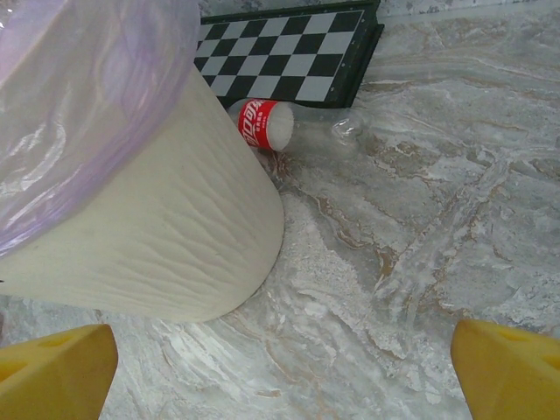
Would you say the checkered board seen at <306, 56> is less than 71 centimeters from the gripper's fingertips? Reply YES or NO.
YES

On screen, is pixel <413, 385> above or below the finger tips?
Below

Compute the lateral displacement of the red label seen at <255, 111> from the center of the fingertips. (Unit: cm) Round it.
Left 3 centimeters

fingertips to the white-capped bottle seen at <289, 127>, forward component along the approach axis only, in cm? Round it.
36 centimeters

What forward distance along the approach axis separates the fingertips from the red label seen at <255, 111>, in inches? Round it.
14 inches

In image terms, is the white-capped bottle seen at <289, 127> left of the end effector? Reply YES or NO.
NO

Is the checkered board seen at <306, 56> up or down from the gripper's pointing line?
Up

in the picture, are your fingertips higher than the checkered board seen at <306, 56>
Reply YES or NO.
NO

